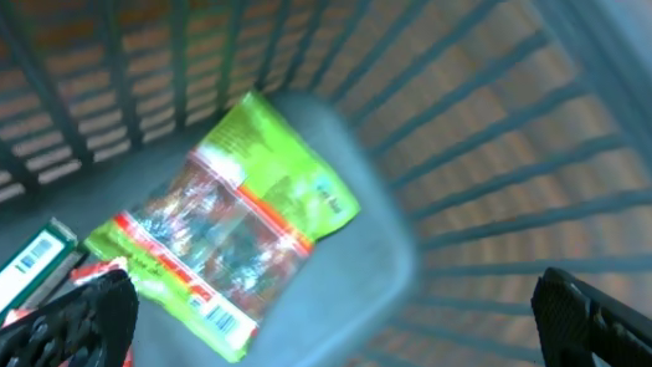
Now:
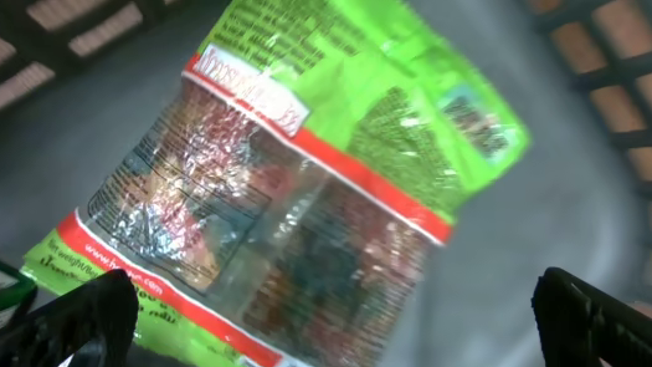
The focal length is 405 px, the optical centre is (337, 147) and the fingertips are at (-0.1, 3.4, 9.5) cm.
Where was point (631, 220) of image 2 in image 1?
[415, 262]
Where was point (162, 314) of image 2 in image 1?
[155, 270]
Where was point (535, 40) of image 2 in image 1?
[371, 162]
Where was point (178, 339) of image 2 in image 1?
[160, 286]
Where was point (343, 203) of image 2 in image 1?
[255, 225]
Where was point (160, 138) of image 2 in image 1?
[174, 183]
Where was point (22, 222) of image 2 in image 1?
[93, 215]
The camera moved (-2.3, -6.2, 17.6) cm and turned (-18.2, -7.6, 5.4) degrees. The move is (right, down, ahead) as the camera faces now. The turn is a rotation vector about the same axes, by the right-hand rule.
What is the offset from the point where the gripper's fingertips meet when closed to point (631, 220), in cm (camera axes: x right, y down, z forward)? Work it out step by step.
In image 1: (415, 262)
Lens distortion: small
Without the rotation = (415, 262) rotated by (18.2, 7.6, -5.4) degrees = (474, 122)
Disparity in x = 474 - 631 = -157 px
Pixels from centre = 474 - 337 = 137 px
Depth = (focal length · move right - pixels from centre · move ahead) / disparity = (405 · (-2.3) - 137 · 17.6) / (-157) = (-931.5 - 2411.2) / (-157) = -3342.7 / (-157) = 21.3 cm
Right of the camera ≈ 15.7 cm
Down from the camera ≈ 3.9 cm
From the fingertips = (right, down, depth) - fingertips = (15.7, 3.9, 21.3) - (-0.1, 3.4, 9.5) = (15.8, 0.5, 11.8) cm
Between the fingers? no
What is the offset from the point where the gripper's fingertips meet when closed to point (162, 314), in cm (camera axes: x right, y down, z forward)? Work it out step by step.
In image 1: (155, 270)
Lens distortion: small
Without the rotation = (155, 270) rotated by (18.2, 7.6, -5.4) degrees = (229, 148)
Disparity in y = 148 - 314 = -166 px
Pixels from centre = 148 - 147 = 1 px
Depth = (focal length · move down - pixels from centre · move ahead) / disparity = (405 · (-6.2) - 1 · 17.6) / (-166) = (-2511 - 17.6) / (-166) = -2528.6 / (-166) = 15.2 cm
Right of the camera = (x - centre x) · depth / focal length = (162 - 337) · 15.2 / 405 = -6.6 cm
Down from the camera = (y - centre y) · depth / focal length = (314 - 147) · 15.2 / 405 = 6.3 cm
From the fingertips = (right, down, depth) - fingertips = (-6.6, 6.3, 15.2) - (-0.1, 3.4, 9.5) = (-6.5, 2.9, 5.7) cm
Between the fingers? no
